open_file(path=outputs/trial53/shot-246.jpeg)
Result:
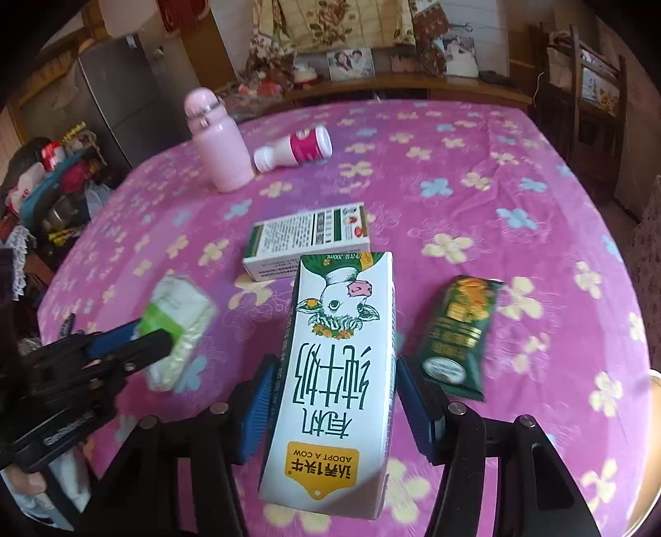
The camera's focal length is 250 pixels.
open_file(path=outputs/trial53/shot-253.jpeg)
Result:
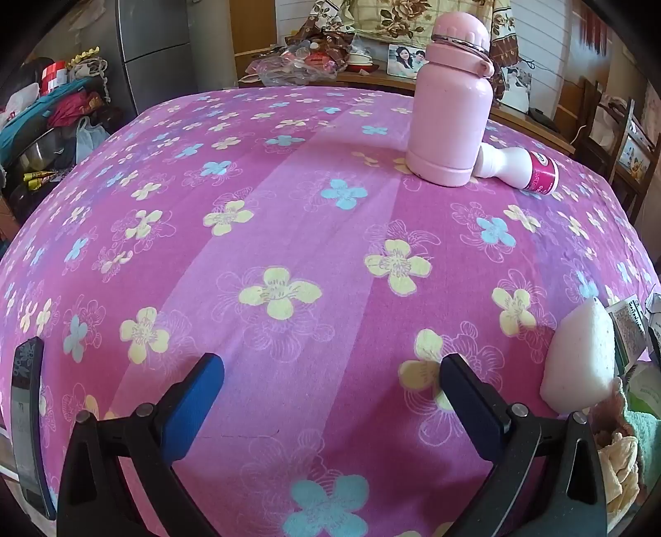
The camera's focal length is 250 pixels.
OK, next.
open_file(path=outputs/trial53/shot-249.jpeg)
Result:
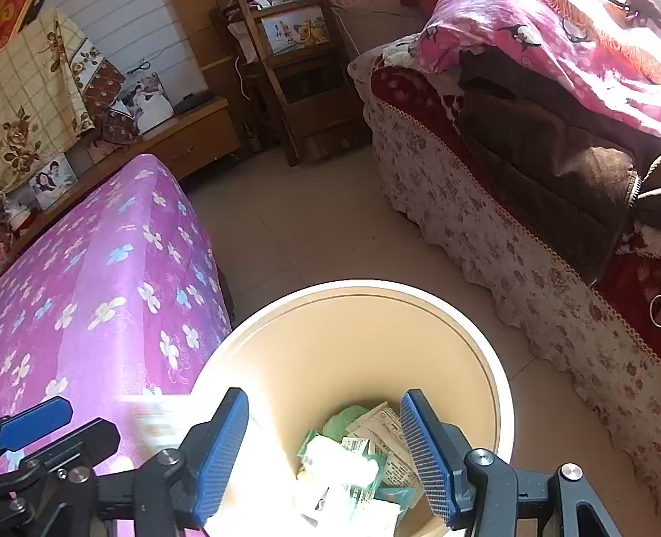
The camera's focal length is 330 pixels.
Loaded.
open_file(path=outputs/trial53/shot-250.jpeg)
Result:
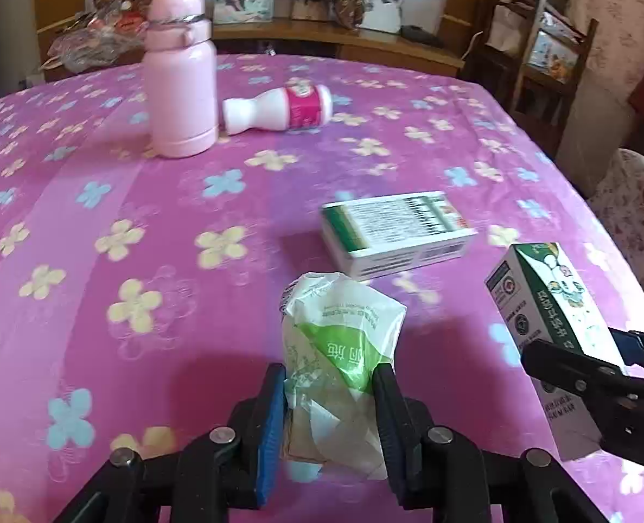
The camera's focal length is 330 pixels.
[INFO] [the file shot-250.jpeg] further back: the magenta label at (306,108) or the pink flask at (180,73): The magenta label.
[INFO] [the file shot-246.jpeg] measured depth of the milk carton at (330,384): 91 mm.
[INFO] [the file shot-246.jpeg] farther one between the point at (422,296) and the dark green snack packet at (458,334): The point at (422,296).
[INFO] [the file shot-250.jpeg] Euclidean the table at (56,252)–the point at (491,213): 387 mm.
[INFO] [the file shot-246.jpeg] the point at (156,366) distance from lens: 136 mm.
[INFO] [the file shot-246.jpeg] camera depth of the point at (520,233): 186 mm.
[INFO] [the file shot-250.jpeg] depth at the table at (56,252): 200 mm.
